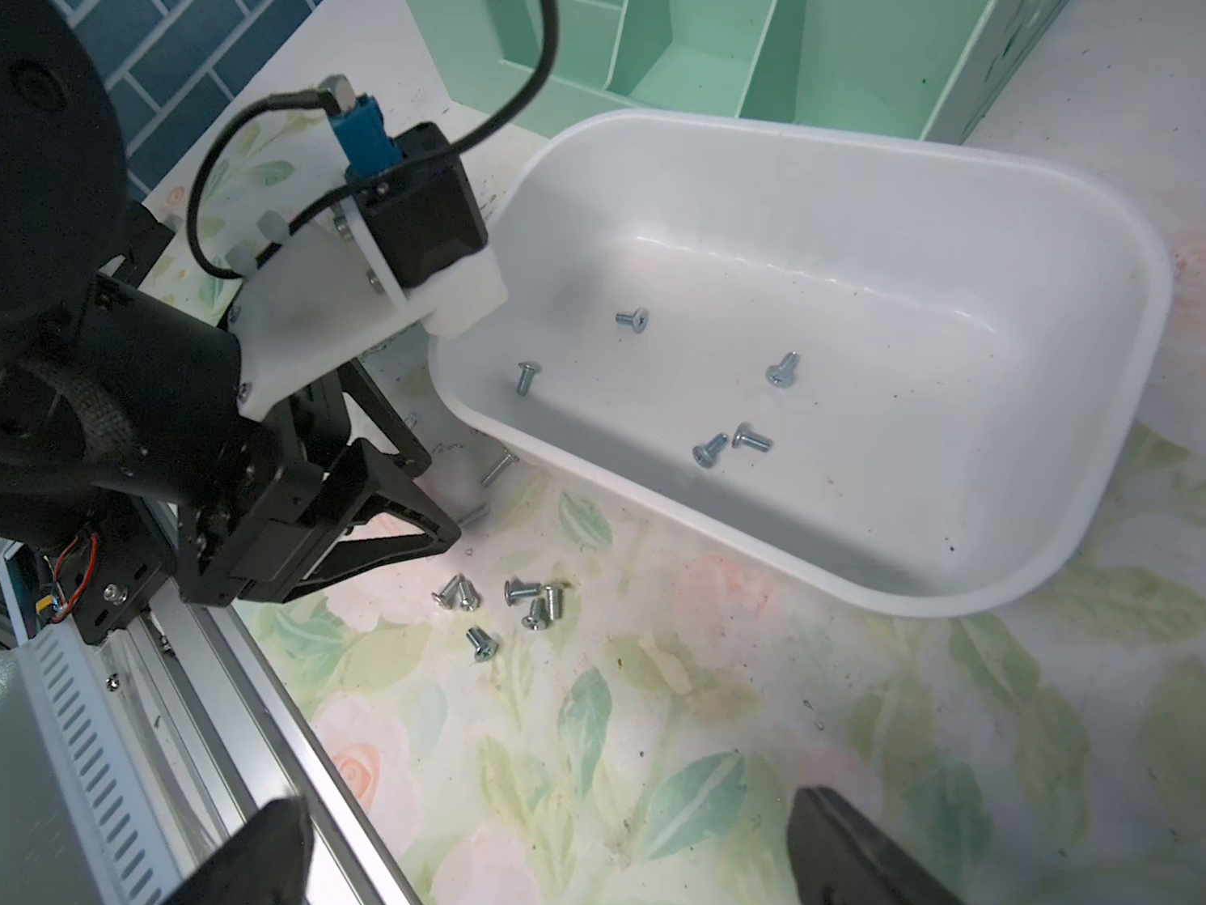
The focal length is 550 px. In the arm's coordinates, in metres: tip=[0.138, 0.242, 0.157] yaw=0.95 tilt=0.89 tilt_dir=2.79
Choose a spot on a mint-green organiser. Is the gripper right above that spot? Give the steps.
Mint-green organiser: at (864, 65)
Spot straight below the gripper: (651, 770)
Gap right in the picture ≈ 0.127 m
Gap up in the picture ≈ 0.289 m
Picture right, in the arm's axes = (cos(yaw), sin(yaw)) = (cos(0.95), sin(0.95)) = (0.582, 0.813)
Picture up, in the arm's axes = (-sin(yaw), cos(yaw)) = (-0.813, 0.582)
Move = gap right · picture right + gap up · picture up = 0.127 · (0.582, 0.813) + 0.289 · (-0.813, 0.582) = (-0.161, 0.271) m
New position = tip + move = (0.138, 0.242) + (-0.161, 0.271) = (-0.023, 0.513) m
Length of the move = √((-0.161)² + 0.271²) = 0.315 m
Lined up (within 0.02 m)? 0.315 ≥ 0.02, so no
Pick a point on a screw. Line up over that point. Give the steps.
Screw: at (713, 447)
Spot straight below the gripper: (651, 770)
Gap right in the picture ≈ 0.040 m
Gap up in the picture ≈ 0.130 m
Picture right, in the arm's axes = (cos(yaw), sin(yaw)) = (cos(0.95), sin(0.95)) = (0.582, 0.813)
Picture up, in the arm's axes = (-sin(yaw), cos(yaw)) = (-0.813, 0.582)
Move = gap right · picture right + gap up · picture up = 0.040 · (0.582, 0.813) + 0.130 · (-0.813, 0.582) = (-0.082, 0.108) m
New position = tip + move = (0.138, 0.242) + (-0.082, 0.108) = (0.056, 0.350) m
Length of the move = √((-0.082)² + 0.108²) = 0.136 m
Lined up to begin with (within 0.02 m)? 0.136 ≥ 0.02, so no
